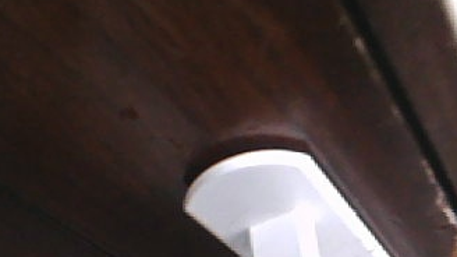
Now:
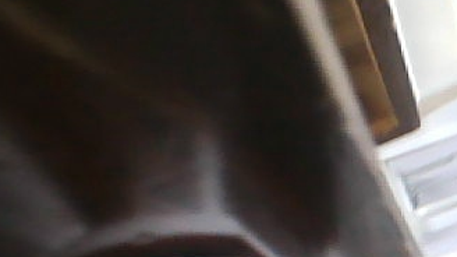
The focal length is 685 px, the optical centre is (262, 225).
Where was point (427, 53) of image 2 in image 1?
out of view
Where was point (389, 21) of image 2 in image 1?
out of view
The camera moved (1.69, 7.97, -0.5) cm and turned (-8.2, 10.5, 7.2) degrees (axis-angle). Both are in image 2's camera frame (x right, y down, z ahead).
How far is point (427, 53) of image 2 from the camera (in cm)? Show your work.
In image 1: out of view, so can't triangulate
Depth by eye ≈ 33.3 cm
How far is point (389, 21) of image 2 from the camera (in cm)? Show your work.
In image 1: out of view, so can't triangulate
Depth by eye ≈ 29.6 cm
